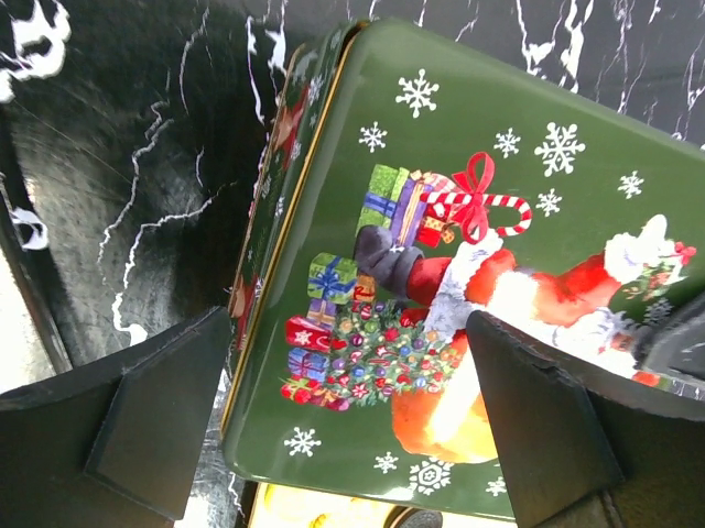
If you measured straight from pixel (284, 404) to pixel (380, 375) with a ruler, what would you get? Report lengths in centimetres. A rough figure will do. I get 3 cm.
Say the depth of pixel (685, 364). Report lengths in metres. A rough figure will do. Depth: 0.16 m.
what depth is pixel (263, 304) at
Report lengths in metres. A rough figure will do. The depth is 0.13 m.
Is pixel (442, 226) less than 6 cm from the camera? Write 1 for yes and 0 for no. 0
